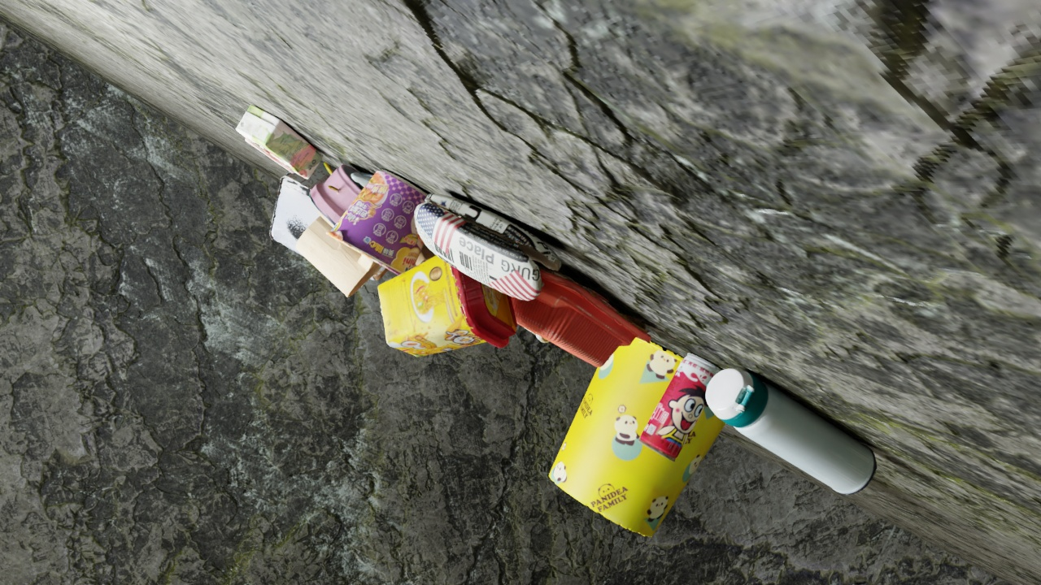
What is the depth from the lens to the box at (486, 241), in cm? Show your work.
Edge pixels: (414, 209), (542, 281)
Real size parallel to the image plane ≈ 14.3 cm
Apparent size = √((542 − 414)² + (281 − 209)²) = 147 px
Focal length ≈ 750 px
Depth = focal length × real size / apparent size = 750 × 14.3 / 147 = 73.0 cm
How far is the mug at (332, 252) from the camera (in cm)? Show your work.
Edge pixels: (306, 229), (365, 283)
Real size parallel to the image plane ≈ 11.3 cm
Apparent size = √((365 − 306)² + (283 − 229)²) = 80 px
Depth = focal length × real size / apparent size = 750 × 11.3 / 80 = 105.9 cm
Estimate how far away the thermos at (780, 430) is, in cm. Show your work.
Edge pixels: (709, 380), (868, 483)
Real size parallel to the image plane ≈ 21.9 cm
Apparent size = √((868 − 709)² + (483 − 380)²) = 189 px
Depth = focal length × real size / apparent size = 750 × 21.9 / 189 = 86.9 cm
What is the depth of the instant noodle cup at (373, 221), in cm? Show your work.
Edge pixels: (343, 213), (420, 261)
Real size parallel to the image plane ≈ 10.6 cm
Apparent size = √((420 − 343)² + (261 − 213)²) = 91 px
Depth = focal length × real size / apparent size = 750 × 10.6 / 91 = 87.4 cm
